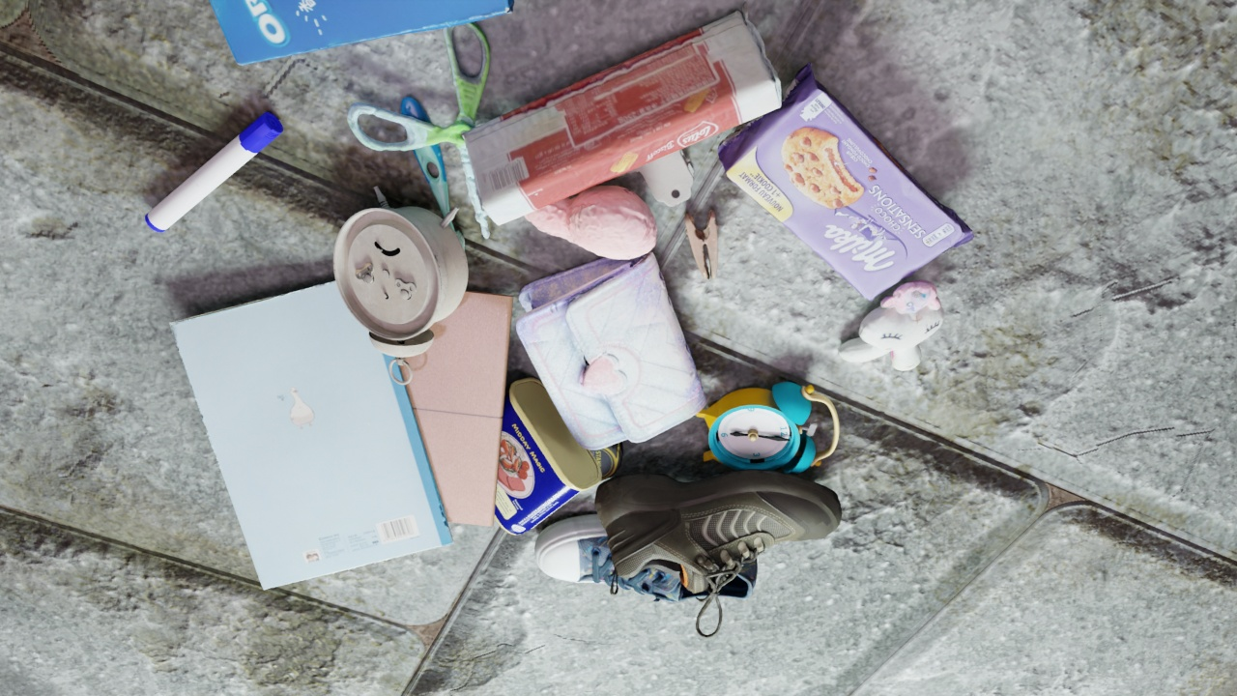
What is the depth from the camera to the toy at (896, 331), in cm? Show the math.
Edge pixels: (926, 281), (857, 363)
Actual span across the line of sight ≈ 9.1 cm
Span in pixels = sqrt((926 - 857)^2 + (363 - 281)^2) = 107 px
Focal length ≈ 890 px
Distance = focal length * actual span / span in pixels = 890 * 9.1 / 107 = 75.7 cm
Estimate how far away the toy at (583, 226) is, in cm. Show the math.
Edge pixels: (547, 205), (652, 250)
Actual span across the line of sight ≈ 8.9 cm
Span in pixels = sqrt((652 - 547)^2 + (250 - 205)^2) = 114 px
Distance = focal length * actual span / span in pixels = 890 * 8.9 / 114 = 69.5 cm
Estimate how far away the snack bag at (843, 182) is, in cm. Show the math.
Edge pixels: (761, 116), (914, 271)
Actual span across the line of sight ≈ 16.8 cm
Span in pixels = sqrt((914 - 761)^2 + (271 - 116)^2) = 218 px
Distance = focal length * actual span / span in pixels = 890 * 16.8 / 218 = 68.6 cm
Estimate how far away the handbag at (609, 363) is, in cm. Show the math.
Edge pixels: (576, 267), (640, 443)
Actual span across the line of sight ≈ 16.2 cm
Span in pixels = sqrt((640 - 576)^2 + (443 - 267)^2) = 187 px
Distance = focal length * actual span / span in pixels = 890 * 16.2 / 187 = 77.1 cm
